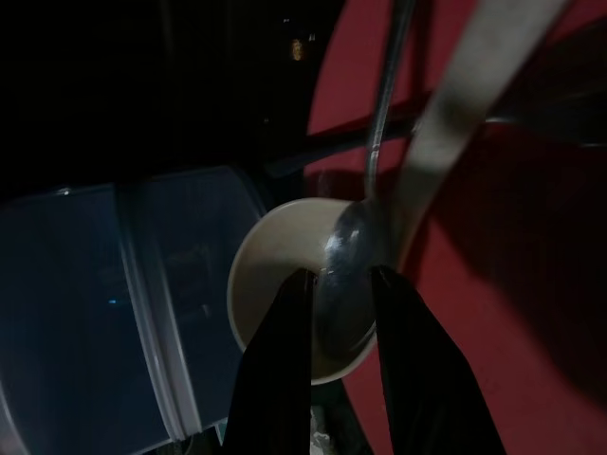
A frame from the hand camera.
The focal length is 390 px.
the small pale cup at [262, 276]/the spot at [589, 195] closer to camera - The spot at [589, 195].
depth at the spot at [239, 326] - 0.166m.
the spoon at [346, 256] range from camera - 0.131m.
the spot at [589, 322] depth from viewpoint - 0.092m.
